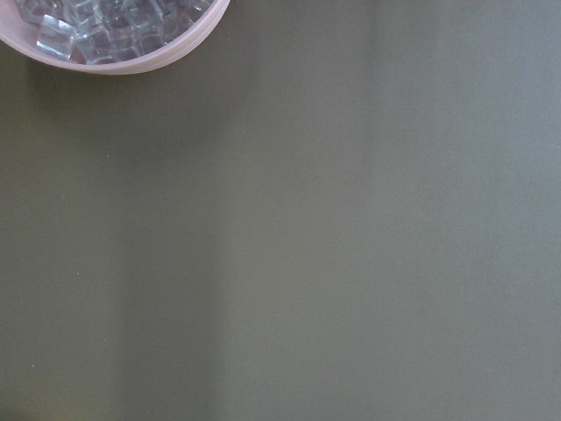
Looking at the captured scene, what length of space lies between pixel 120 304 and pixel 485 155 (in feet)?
1.13

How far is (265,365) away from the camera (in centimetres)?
35.9

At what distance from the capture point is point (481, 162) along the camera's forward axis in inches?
13.70

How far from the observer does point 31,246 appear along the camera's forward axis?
0.36 m

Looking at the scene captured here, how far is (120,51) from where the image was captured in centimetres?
30.1

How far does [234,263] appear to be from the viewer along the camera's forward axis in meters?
0.36

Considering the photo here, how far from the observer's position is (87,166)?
35.4 centimetres

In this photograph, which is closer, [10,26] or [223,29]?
[10,26]

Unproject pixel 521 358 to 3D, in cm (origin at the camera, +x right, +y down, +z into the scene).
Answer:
(21.1, 13.1, 35.5)

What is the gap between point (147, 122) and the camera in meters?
0.35

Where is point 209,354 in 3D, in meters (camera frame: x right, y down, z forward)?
(-0.064, 0.129, 0.360)

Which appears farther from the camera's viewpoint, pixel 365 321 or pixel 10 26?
pixel 365 321

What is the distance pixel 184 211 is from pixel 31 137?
14.9 cm

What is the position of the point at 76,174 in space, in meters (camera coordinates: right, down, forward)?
(-0.179, -0.031, 0.355)

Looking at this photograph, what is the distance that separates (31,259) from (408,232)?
1.089ft

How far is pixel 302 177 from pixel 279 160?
0.99 inches

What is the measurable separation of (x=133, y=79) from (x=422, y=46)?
0.818 feet

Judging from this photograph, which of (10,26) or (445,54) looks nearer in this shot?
(10,26)

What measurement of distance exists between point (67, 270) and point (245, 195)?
0.17m

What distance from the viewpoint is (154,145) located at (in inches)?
13.87

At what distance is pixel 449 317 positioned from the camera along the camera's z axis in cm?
35.5
